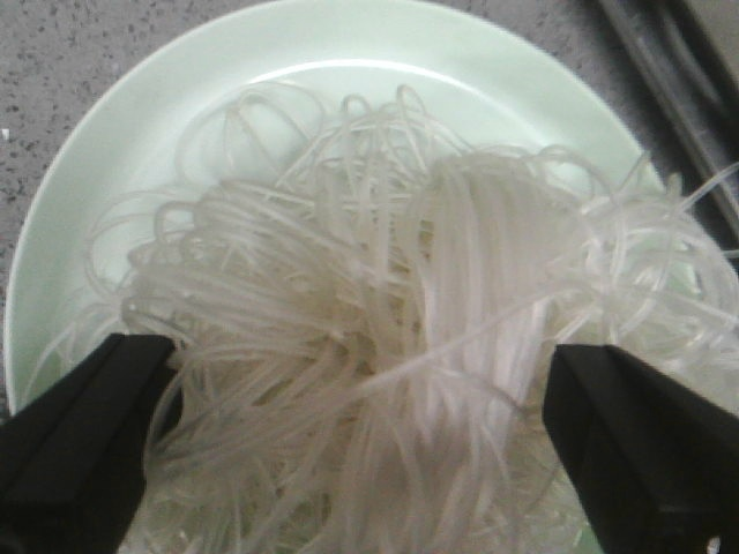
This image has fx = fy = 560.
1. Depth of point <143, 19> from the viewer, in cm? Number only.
18.0
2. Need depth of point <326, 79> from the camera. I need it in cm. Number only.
17.2
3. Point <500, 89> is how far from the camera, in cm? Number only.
18.7
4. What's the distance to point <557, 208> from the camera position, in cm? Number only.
13.5
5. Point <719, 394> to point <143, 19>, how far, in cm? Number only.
19.6
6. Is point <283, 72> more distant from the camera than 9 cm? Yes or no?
Yes.
